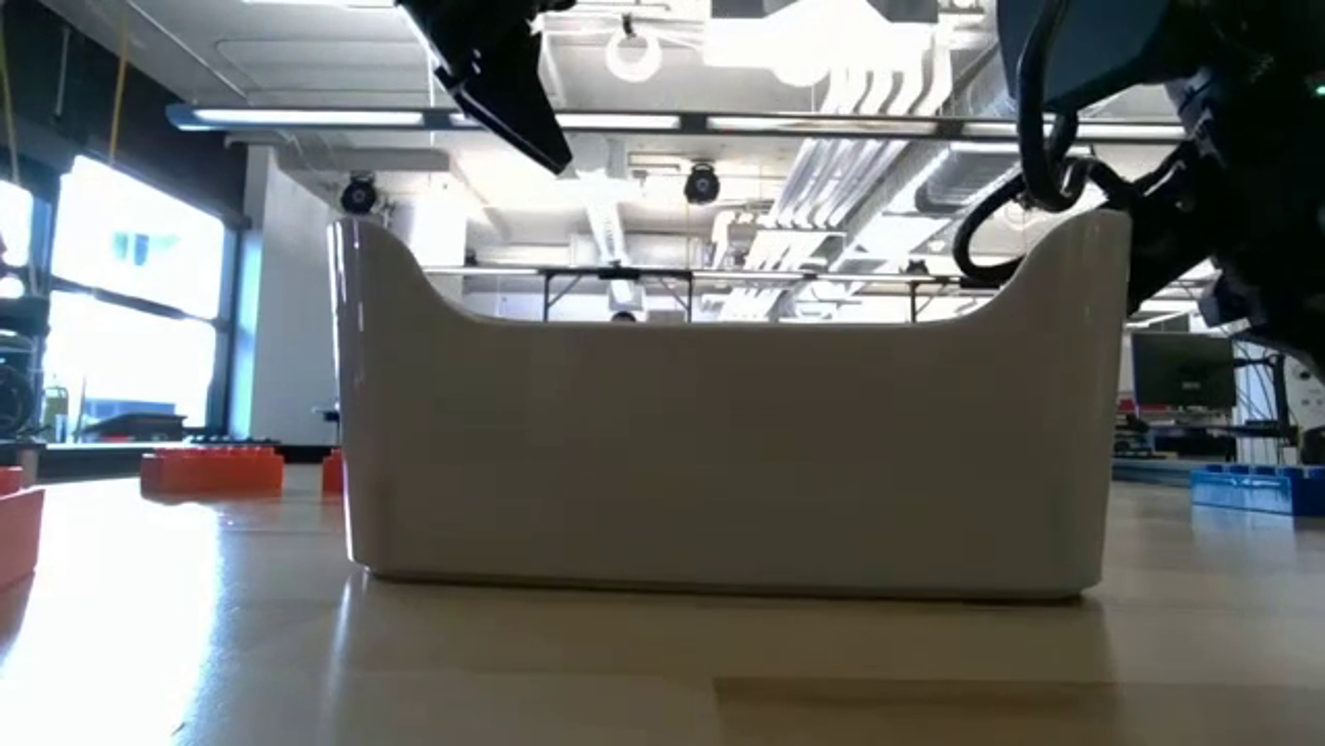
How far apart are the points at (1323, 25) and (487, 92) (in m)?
0.384
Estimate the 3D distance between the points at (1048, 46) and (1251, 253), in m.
0.120
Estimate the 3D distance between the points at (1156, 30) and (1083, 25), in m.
0.020
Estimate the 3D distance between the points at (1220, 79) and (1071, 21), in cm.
7.7
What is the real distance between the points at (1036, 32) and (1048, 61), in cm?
1.2
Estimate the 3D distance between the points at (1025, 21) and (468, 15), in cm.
27.0
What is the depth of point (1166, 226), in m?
0.234
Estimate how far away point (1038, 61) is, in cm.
23.5
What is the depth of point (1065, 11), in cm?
22.4
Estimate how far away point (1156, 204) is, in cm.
23.6
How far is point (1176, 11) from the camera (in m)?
0.208
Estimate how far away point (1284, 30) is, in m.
0.234
